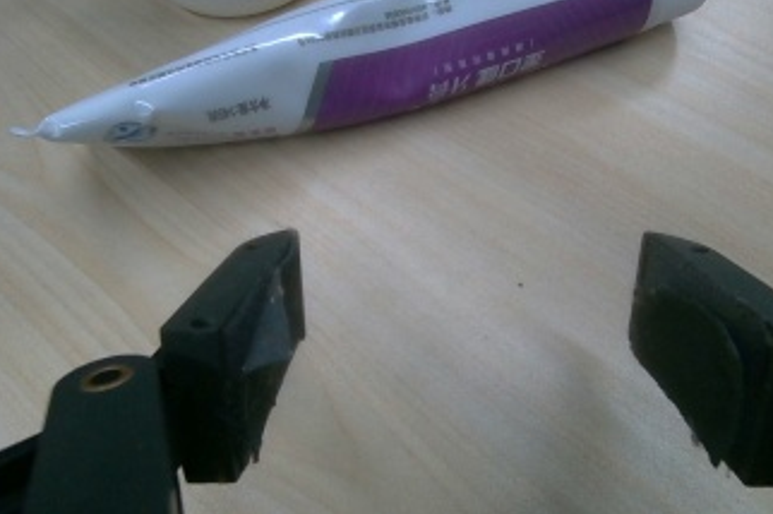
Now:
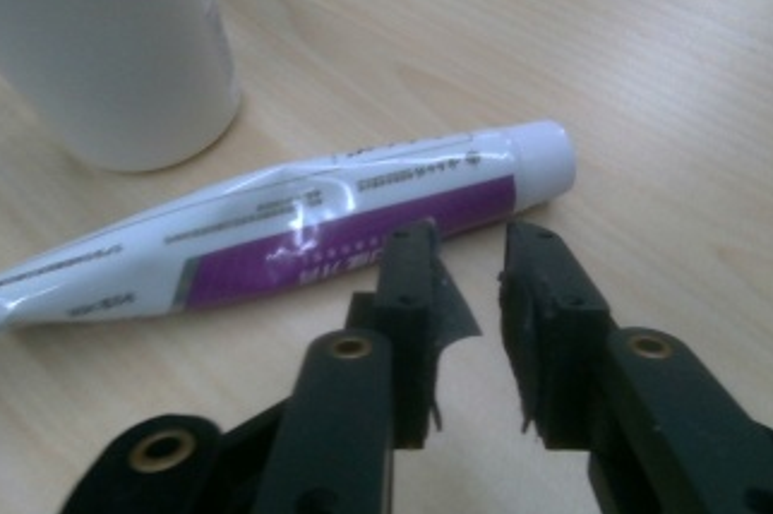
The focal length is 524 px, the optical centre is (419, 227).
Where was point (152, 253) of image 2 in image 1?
[288, 54]
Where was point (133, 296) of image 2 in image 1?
[268, 103]
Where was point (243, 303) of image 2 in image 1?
[367, 128]
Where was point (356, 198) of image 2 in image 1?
[487, 3]
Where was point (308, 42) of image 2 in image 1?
out of view
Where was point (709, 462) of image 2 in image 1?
on the gripper
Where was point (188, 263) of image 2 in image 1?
[322, 68]
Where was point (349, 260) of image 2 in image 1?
[479, 73]
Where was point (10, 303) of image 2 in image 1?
[154, 101]
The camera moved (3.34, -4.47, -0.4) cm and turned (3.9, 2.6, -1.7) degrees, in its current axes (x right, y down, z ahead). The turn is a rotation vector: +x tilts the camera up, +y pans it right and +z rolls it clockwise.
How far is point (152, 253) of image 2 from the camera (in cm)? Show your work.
In image 1: (288, 54)
Lens distortion: small
Corrected for the turn = (288, 54) rotated by (-3.9, -2.6, 1.7) degrees = (270, 87)
Shift in y = 87 - 253 = -166 px
Pixels from centre = 87 - 227 = -140 px
Depth = (focal length * move down - pixels from centre * move ahead) / shift = (524 * (-4.47) - (-140) * (-0.4)) / (-166) = (-2342.28 - 56) / (-166) = -2398.28 / (-166) = 14.4 cm
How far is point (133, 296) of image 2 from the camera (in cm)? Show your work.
In image 1: (268, 103)
Lens distortion: small
Corrected for the turn = (268, 103) rotated by (-3.9, -2.6, 1.7) degrees = (247, 134)
Shift in y = 134 - 296 = -162 px
Pixels from centre = 134 - 227 = -93 px
Depth = (focal length * move down - pixels from centre * move ahead) / shift = (524 * (-4.47) - (-93) * (-0.4)) / (-162) = (-2342.28 - 37.2) / (-162) = -2379.48 / (-162) = 14.7 cm
